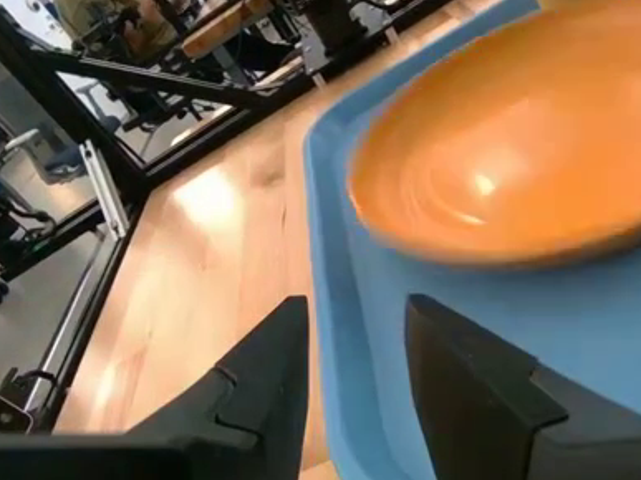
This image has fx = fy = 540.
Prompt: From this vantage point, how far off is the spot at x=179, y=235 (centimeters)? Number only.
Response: 59.0

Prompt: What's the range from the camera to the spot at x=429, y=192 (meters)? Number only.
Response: 0.373

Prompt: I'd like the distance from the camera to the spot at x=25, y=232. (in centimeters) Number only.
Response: 84.7

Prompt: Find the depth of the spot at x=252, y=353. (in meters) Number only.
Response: 0.076

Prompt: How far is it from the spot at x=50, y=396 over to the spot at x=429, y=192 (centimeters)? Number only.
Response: 37.1

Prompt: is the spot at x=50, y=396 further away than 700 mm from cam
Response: no

